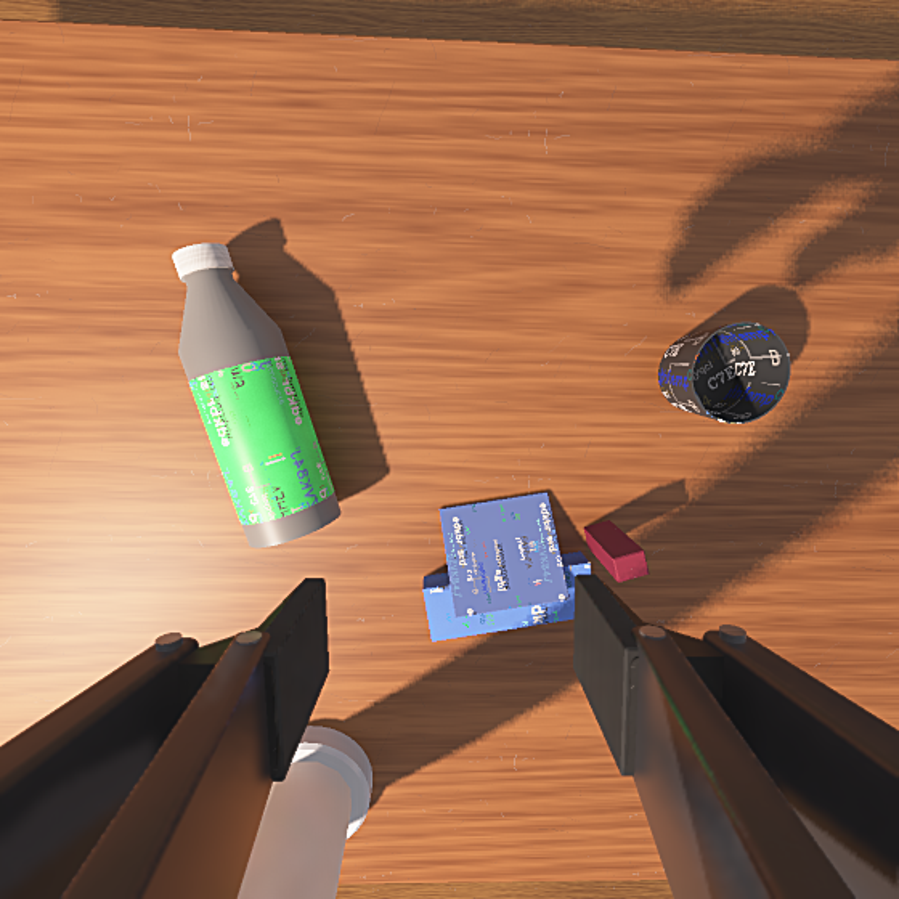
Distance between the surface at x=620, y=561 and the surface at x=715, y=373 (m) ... 0.147
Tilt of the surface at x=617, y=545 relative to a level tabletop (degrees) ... 90
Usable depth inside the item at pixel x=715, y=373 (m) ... 0.047
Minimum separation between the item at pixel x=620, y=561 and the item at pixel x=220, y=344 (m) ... 0.166
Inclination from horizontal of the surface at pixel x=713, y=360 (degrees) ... 0
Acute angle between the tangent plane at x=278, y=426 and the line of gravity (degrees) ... 52
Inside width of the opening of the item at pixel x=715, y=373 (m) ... 0.057
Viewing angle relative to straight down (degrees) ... 10
